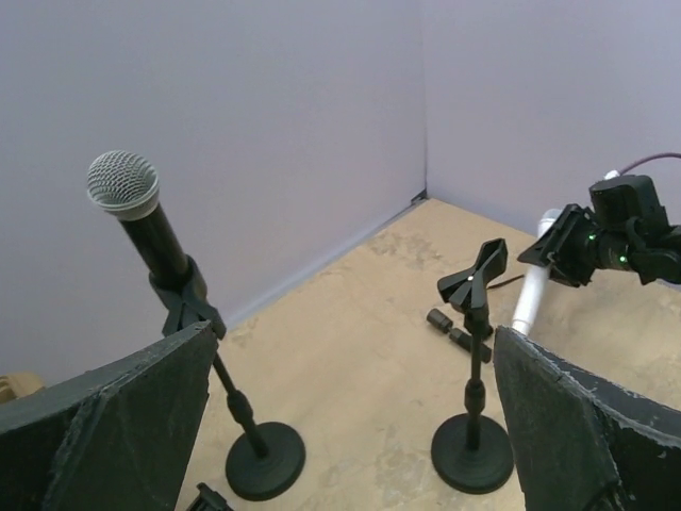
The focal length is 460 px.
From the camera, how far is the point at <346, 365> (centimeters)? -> 75.4
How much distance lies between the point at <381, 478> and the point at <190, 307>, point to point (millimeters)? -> 348
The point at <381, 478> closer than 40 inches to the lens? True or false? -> True.
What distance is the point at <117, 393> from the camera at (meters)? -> 0.094
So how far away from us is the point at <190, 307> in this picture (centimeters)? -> 44.0
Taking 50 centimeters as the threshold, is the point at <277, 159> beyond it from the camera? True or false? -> True.
